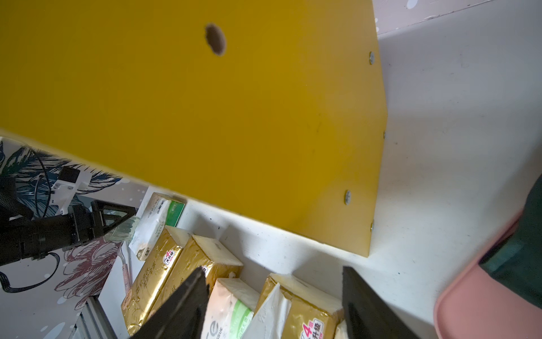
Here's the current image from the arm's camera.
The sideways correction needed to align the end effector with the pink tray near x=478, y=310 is 19 centimeters to the right.
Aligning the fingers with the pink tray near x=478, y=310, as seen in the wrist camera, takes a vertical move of 10 centimeters down.
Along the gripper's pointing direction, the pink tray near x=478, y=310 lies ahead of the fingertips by 4 centimeters.
